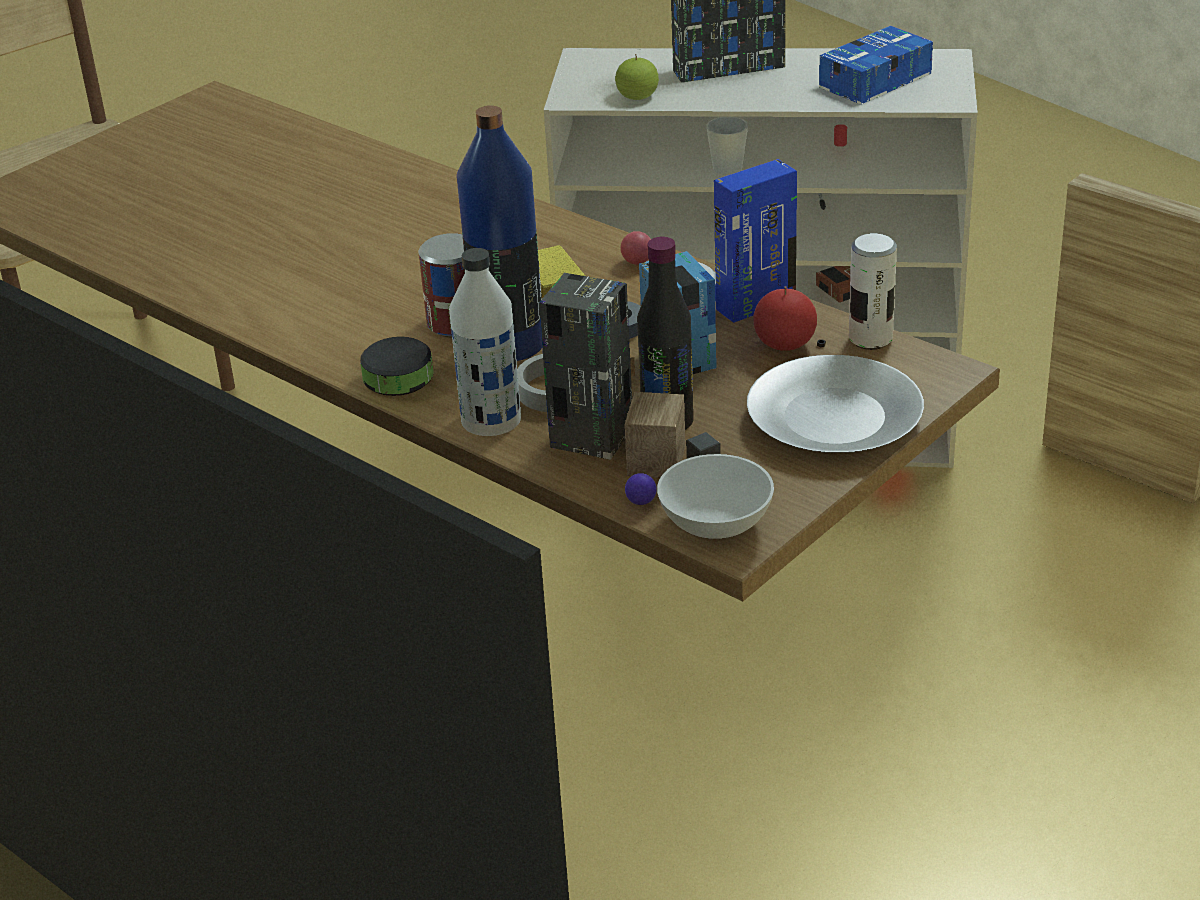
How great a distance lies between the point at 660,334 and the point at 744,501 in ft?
0.687

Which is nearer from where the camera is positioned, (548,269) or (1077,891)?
(548,269)

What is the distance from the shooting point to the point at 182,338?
4.156m

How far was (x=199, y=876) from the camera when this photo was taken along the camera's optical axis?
2510 millimetres

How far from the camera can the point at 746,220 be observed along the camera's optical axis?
236.4cm

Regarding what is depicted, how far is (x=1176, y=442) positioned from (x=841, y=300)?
25.29 inches

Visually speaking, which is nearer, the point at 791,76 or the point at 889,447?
the point at 889,447

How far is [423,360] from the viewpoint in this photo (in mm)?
2333

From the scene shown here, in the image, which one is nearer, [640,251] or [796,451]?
[796,451]

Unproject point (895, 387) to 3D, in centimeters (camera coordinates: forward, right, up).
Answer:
(227.2, 34.1, 7.2)

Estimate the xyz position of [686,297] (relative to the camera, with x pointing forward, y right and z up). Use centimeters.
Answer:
(227.9, 10.0, 17.7)

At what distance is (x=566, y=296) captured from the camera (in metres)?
2.129

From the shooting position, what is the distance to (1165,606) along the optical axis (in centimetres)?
329.1

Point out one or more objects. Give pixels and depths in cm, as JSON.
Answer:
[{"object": "bottle", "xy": [484, 350], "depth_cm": 219.1}, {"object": "can", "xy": [396, 366], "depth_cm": 232.4}]

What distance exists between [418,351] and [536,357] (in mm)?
141

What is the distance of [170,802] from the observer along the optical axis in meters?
2.459

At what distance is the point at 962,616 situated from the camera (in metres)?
3.295

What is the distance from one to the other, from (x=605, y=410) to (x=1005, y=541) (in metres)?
1.481
